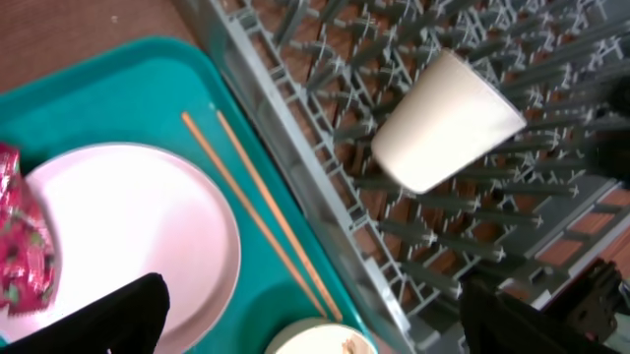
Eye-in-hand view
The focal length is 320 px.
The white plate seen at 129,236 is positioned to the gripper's left.
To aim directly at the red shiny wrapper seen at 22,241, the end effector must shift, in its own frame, down.
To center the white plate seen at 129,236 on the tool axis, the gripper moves 159mm to the left and 93mm down.
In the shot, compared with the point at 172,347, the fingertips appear higher.
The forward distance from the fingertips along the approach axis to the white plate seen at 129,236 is 151mm.
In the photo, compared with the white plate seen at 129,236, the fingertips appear lower.
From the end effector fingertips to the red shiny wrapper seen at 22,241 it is 245mm.
